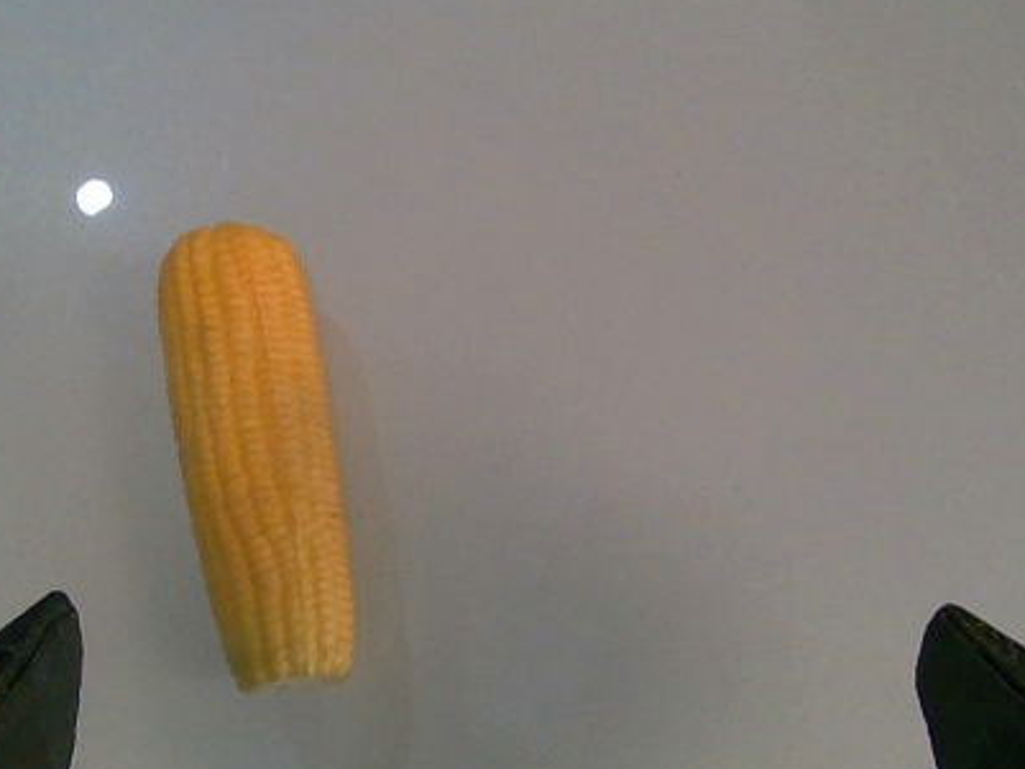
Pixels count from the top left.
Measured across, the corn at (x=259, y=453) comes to 5 cm.
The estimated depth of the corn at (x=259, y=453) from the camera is 30 cm.
